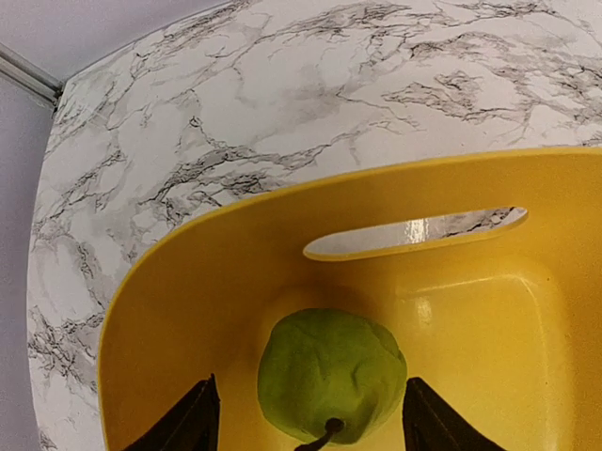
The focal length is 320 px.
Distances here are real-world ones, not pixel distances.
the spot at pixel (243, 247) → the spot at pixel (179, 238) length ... 2.4 centimeters
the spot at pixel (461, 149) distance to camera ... 18.0 centimeters
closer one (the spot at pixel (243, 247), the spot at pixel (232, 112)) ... the spot at pixel (243, 247)
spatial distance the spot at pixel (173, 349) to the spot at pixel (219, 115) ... 18.4 centimeters
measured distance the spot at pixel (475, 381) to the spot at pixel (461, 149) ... 13.9 centimeters
